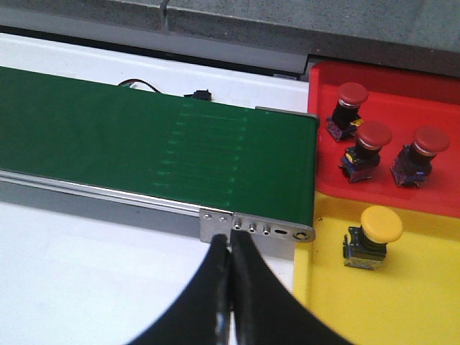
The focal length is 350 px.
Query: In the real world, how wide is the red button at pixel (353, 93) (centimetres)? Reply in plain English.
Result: Probably around 3.6 cm.
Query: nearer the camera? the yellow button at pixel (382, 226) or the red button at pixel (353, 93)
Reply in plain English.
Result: The closer one is the yellow button.
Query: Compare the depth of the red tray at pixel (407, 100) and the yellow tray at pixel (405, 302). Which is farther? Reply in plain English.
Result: the red tray
